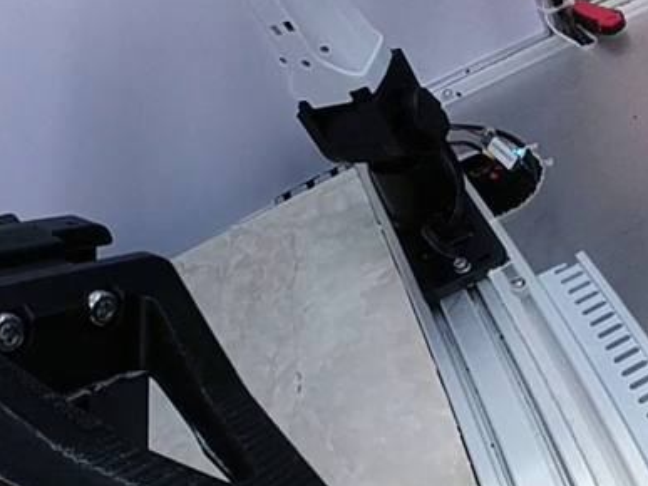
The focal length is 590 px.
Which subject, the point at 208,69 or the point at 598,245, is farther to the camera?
the point at 208,69

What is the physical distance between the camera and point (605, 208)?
410mm

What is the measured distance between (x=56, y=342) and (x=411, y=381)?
0.309 metres

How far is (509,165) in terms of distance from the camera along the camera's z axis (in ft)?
1.618

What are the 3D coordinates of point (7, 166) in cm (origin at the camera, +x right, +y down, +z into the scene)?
(-37.5, -9.4, 63.2)

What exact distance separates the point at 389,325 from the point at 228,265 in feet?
0.701

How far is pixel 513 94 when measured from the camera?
1.890 ft

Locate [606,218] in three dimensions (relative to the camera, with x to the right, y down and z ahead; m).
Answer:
(0.208, -0.019, 0.402)

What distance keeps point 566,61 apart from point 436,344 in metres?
0.366

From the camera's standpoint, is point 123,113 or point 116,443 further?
point 123,113

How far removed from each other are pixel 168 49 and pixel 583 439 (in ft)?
1.748

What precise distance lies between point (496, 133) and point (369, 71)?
0.202m

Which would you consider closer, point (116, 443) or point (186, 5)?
point (116, 443)

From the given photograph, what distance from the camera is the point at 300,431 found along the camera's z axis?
389 millimetres

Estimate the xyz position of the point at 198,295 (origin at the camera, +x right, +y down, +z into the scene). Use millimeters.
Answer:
(-122, 51, 567)

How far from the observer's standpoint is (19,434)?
0.078 meters

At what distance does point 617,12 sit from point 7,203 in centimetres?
74.8

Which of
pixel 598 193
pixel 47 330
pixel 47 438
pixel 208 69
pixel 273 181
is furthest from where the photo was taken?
pixel 273 181

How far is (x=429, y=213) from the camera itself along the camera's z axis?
1.515 ft

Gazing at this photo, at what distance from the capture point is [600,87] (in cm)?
51.7

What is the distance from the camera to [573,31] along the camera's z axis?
604 mm

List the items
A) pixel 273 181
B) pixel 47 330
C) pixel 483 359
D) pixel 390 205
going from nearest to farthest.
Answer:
pixel 47 330
pixel 483 359
pixel 390 205
pixel 273 181

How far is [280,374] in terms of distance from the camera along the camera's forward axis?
17.28 inches
